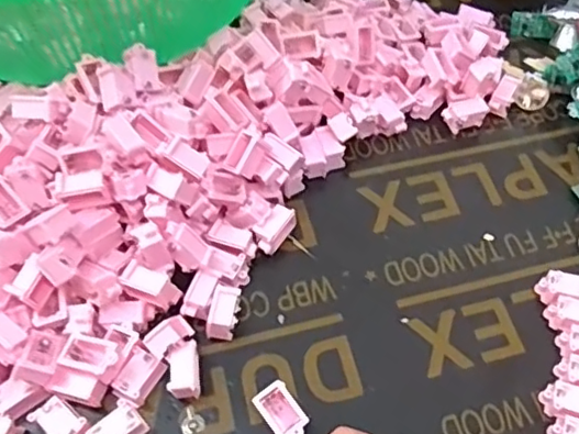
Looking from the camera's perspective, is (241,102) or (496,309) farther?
(241,102)

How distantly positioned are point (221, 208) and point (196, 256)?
0.043 m

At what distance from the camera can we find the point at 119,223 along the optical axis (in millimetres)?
373

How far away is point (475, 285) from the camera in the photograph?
0.378 metres

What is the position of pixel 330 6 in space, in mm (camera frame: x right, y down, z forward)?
(30, -152, 474)

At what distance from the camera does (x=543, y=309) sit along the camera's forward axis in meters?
0.365

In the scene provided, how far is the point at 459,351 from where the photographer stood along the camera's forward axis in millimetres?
354

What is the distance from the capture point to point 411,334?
36.3 centimetres

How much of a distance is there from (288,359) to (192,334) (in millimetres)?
54

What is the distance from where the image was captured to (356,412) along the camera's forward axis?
33.7 centimetres

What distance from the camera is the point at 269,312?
1.221 ft

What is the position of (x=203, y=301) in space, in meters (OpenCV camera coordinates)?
(-0.048, 0.047, 0.364)

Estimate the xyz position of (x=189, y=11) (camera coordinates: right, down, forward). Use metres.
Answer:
(-0.074, -0.153, 0.498)

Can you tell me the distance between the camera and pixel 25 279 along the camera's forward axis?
1.126 ft

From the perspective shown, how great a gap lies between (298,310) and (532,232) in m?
0.157

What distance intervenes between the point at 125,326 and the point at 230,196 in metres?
0.096

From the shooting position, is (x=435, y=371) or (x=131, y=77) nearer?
(x=435, y=371)

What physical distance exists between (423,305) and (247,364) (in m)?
0.107

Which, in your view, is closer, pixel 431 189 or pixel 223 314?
pixel 223 314

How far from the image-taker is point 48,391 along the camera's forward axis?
13.30 inches

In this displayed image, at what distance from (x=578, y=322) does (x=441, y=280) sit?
0.264 ft
